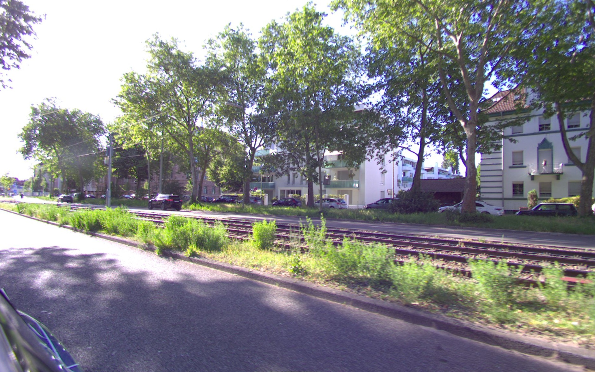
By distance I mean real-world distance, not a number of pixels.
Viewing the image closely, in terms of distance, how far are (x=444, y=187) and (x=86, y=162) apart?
6111 centimetres

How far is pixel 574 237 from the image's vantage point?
12.1m

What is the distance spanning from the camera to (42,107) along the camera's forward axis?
60.0 metres

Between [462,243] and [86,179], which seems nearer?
[462,243]

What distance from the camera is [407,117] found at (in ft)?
90.0

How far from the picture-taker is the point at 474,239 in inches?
415

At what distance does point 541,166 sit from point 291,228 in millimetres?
30843

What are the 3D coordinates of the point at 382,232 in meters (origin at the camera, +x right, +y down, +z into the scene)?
(3.68, 1.89, 12.68)

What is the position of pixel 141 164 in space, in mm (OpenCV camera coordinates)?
(-24965, -3280, 51077)

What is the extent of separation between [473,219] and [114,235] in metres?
17.1

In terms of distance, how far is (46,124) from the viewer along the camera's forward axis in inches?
2322

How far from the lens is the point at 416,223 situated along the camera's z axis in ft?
59.7

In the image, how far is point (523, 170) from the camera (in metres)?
32.5

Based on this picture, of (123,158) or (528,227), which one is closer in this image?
(528,227)

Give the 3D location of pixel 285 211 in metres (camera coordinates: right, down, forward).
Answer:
(-0.60, 2.20, 26.45)

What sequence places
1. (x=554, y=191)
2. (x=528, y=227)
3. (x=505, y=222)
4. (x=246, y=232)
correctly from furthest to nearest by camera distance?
(x=554, y=191)
(x=505, y=222)
(x=528, y=227)
(x=246, y=232)

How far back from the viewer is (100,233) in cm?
1027

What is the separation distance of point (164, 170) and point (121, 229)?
44.6 m

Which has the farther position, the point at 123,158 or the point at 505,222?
the point at 123,158

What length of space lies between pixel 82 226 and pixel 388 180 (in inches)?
1793

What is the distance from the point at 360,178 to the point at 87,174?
61.0 metres

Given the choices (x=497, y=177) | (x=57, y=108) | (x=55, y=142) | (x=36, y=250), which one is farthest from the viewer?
(x=57, y=108)

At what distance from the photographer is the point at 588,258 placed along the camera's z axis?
6974mm
